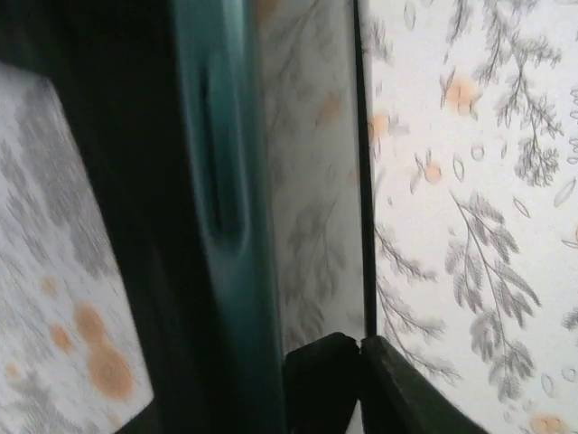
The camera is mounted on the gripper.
Of the point at (322, 74) and the point at (508, 61), the more distant from the viewpoint is the point at (322, 74).
The scene depth at the point at (377, 201) is 21.0 centimeters.
The z-distance from the camera to the point at (488, 326) is 19.8 centimeters.
